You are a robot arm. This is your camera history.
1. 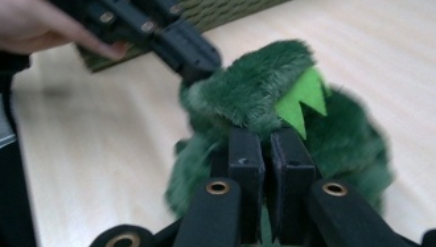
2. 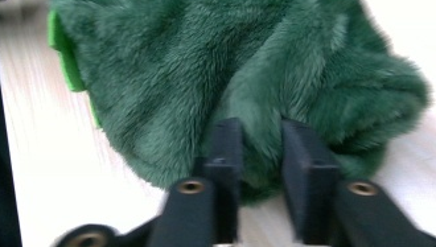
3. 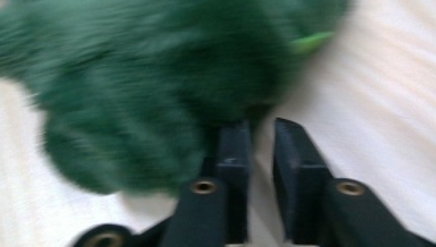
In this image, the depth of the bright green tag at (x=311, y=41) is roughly 12 centimetres.
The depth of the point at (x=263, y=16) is 9 centimetres.
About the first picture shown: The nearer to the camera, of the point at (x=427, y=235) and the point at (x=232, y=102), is the point at (x=427, y=235).
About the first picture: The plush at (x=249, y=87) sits 11 centimetres from the camera.
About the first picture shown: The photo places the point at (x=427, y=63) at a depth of 30 centimetres.
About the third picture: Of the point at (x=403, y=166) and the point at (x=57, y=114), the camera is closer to the point at (x=57, y=114).
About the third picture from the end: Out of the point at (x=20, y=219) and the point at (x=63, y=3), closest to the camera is the point at (x=63, y=3).
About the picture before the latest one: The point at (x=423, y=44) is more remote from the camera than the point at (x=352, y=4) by 5 centimetres.
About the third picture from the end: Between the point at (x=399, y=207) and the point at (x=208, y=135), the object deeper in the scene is the point at (x=399, y=207).
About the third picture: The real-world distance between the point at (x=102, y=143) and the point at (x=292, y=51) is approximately 7 centimetres.
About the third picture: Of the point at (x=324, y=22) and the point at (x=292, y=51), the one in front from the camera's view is the point at (x=292, y=51).
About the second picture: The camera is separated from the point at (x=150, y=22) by 13 centimetres.
